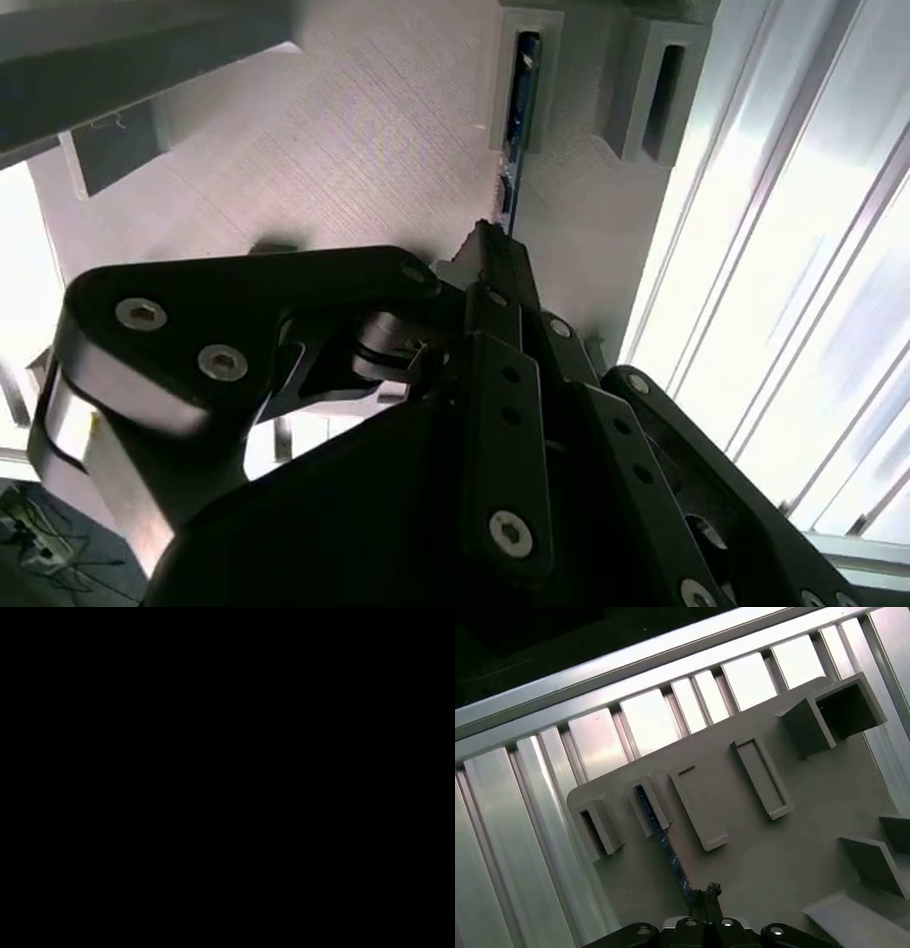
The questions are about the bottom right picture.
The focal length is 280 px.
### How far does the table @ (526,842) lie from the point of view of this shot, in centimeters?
19.6 cm

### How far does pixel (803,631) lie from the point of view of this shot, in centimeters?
21.0 cm

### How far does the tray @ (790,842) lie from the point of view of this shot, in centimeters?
19.4 cm

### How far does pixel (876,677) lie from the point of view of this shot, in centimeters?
20.9 cm

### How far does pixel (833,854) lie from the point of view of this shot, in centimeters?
19.4 cm

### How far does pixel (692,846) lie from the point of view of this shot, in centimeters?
19.2 cm

